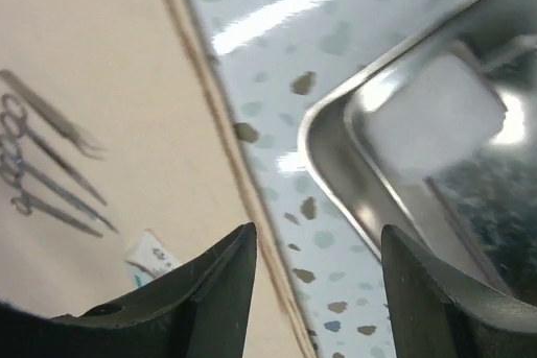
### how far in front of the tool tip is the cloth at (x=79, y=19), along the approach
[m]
It's 0.194 meters.

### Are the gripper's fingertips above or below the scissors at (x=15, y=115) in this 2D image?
The gripper's fingertips appear below the scissors at (x=15, y=115) in the 2D image.

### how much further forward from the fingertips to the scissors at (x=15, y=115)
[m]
Approx. 0.215 meters.

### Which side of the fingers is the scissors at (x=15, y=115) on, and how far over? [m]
Estimate: 0.290 meters left.

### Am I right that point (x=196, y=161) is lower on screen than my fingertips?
No.

